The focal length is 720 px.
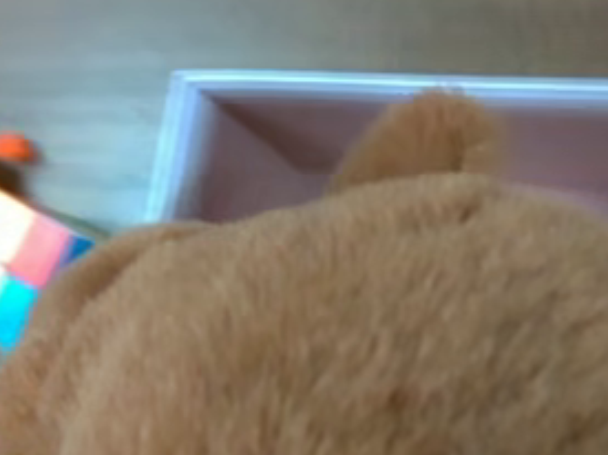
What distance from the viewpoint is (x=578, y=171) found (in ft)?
0.74

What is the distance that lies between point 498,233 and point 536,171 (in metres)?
0.17

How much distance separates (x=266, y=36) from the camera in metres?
0.31

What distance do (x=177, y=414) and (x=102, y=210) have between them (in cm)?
26.8

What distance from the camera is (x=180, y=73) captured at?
12.82 inches

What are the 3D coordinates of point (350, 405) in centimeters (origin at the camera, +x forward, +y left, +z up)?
(6.6, -0.4, -1.7)

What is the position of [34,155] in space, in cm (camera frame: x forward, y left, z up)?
(34.4, 12.6, 3.3)

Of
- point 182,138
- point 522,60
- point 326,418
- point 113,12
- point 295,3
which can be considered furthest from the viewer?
point 113,12

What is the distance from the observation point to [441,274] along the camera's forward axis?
0.07 m

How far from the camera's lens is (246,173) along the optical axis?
0.780 feet

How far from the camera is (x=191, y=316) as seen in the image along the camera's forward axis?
0.07 m

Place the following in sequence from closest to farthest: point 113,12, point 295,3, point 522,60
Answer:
point 522,60, point 295,3, point 113,12

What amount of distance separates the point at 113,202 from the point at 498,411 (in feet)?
0.91

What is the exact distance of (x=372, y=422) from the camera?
6.5 centimetres

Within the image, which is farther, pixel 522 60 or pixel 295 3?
pixel 295 3

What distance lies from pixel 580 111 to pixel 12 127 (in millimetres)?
272

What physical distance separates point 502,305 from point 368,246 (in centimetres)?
1.6

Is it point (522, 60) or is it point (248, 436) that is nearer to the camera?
point (248, 436)

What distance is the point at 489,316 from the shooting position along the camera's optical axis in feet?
0.23

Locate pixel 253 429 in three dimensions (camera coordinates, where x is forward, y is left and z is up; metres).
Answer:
(0.066, 0.005, -0.019)

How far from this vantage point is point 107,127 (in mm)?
333

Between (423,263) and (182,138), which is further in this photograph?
(182,138)

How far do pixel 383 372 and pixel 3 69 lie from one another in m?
0.34
